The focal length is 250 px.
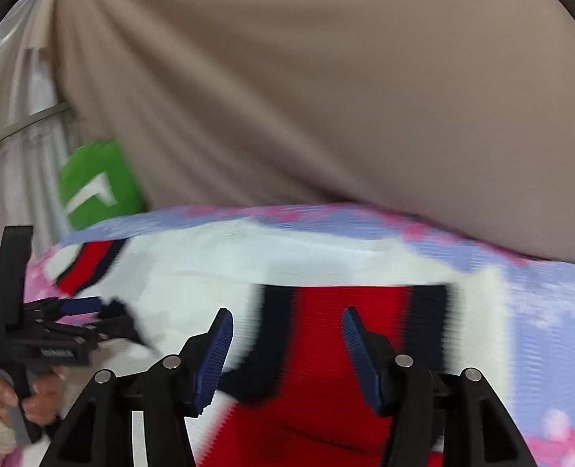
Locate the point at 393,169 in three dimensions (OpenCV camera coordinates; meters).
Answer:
(0.130, -0.081, 0.278)

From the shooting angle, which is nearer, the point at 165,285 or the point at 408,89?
the point at 408,89

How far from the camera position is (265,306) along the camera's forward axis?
0.23 m

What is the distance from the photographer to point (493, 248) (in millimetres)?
255

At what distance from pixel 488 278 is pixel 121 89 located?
0.74m

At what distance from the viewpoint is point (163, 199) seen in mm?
569

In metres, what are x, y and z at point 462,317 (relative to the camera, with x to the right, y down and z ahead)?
(0.159, 0.073, 0.174)

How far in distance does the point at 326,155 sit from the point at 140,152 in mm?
464

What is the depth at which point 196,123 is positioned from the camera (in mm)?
395

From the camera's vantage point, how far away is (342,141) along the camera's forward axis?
285mm

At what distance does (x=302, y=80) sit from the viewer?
24.5cm

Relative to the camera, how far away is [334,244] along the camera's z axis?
29.0 cm

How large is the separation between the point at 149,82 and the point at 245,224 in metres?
0.36

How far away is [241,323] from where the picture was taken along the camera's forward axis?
22.1cm

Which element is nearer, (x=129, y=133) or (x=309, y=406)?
(x=309, y=406)

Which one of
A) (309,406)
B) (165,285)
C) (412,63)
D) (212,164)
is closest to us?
(309,406)

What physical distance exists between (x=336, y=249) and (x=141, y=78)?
0.49 metres

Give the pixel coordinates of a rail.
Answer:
[14, 128]
